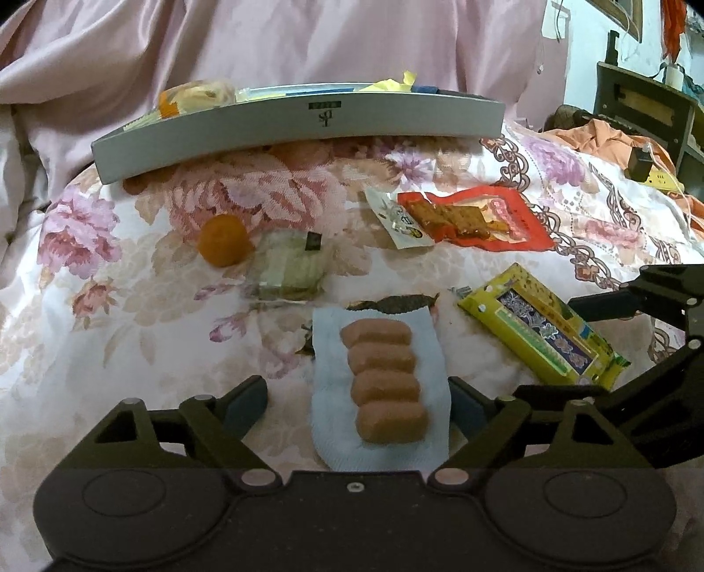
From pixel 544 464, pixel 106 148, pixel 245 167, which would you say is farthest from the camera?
pixel 245 167

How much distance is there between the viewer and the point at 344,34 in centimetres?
41.4

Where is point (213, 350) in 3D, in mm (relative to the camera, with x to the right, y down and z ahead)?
(-78, 26, 169)

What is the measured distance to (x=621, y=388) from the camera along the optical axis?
10.3cm

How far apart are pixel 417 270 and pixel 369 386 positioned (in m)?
0.114

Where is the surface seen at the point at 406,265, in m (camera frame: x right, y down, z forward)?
(0.035, -0.027, 0.226)

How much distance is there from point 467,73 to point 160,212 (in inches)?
26.30

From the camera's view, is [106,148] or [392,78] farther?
[392,78]

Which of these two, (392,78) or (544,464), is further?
(392,78)

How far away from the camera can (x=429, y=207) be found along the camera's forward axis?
10.33 inches

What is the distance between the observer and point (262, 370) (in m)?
0.163

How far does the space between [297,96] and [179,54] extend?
363 mm

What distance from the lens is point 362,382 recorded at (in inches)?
5.30

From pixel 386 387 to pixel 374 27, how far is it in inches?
23.24

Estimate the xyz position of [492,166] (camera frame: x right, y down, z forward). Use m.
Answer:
(0.136, -0.136, 0.287)

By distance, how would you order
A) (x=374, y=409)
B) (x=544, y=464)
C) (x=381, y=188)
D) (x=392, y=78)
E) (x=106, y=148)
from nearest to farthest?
(x=544, y=464)
(x=374, y=409)
(x=106, y=148)
(x=381, y=188)
(x=392, y=78)

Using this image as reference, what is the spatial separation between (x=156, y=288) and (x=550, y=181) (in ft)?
1.287

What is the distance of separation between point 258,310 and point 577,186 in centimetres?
36.9

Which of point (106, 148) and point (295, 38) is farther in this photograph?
point (295, 38)

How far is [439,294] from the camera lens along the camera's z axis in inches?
8.22

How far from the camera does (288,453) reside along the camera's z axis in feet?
0.425

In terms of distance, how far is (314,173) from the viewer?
0.842ft

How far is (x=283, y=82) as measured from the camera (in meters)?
0.448
